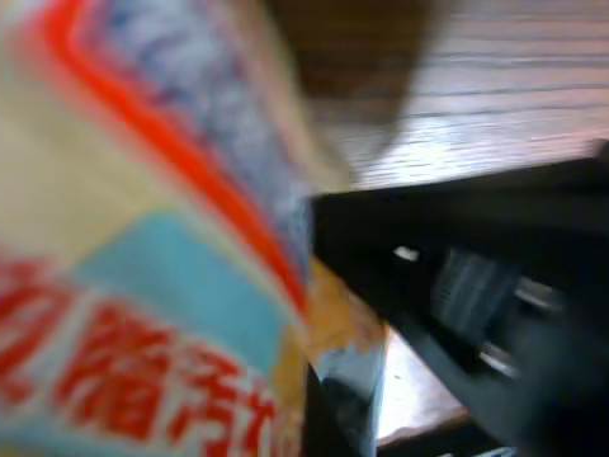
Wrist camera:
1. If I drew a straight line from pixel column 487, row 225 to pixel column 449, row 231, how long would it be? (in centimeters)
0.9 centimeters
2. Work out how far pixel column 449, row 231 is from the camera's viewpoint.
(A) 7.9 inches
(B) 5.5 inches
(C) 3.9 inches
(C) 3.9 inches
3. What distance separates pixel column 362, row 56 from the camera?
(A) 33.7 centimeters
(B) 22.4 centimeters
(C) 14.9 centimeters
(C) 14.9 centimeters
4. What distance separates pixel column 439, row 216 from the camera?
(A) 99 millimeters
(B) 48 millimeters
(A) 99 millimeters
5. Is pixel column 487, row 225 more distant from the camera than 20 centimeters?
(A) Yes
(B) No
(B) No
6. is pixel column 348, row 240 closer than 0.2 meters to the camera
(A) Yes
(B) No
(A) Yes
